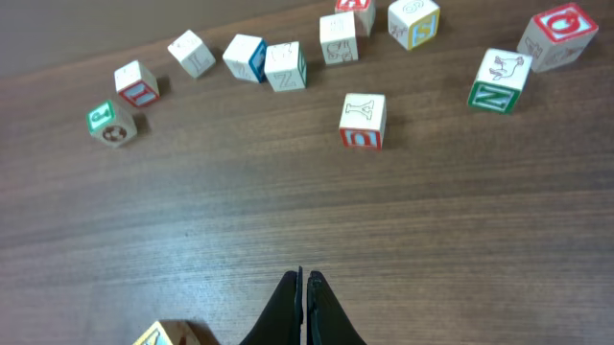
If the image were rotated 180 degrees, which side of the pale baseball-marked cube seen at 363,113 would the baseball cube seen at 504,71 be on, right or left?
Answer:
left
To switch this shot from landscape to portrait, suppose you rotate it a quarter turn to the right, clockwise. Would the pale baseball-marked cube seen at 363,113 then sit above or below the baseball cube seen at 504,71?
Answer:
above
